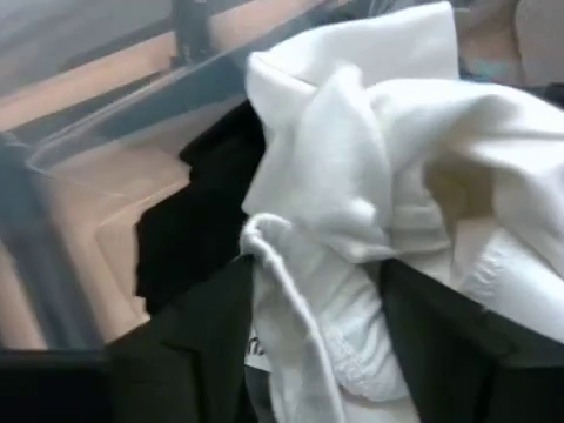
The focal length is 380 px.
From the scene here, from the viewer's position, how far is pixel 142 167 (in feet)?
0.701

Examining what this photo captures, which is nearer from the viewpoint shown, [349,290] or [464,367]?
[464,367]

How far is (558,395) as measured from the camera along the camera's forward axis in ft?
0.149

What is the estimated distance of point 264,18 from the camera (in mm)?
213

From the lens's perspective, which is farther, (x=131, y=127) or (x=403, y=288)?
(x=131, y=127)

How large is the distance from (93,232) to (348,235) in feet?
0.558

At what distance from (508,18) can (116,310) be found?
274 mm

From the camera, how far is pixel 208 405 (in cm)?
6.5

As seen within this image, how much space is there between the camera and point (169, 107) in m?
0.214

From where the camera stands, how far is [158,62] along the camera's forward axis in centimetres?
21.4

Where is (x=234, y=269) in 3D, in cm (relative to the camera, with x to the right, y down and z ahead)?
(-1.2, 1.4, 9.5)

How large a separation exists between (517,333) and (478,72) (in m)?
0.193

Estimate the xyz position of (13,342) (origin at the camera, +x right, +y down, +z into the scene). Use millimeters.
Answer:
(-150, 73, 211)

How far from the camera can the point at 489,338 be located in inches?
2.43

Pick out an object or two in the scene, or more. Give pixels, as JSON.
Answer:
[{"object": "white cloth", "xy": [400, 154]}, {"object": "black cloth", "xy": [201, 212]}]

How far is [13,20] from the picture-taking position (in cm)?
21.3

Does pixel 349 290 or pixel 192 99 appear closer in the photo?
pixel 349 290
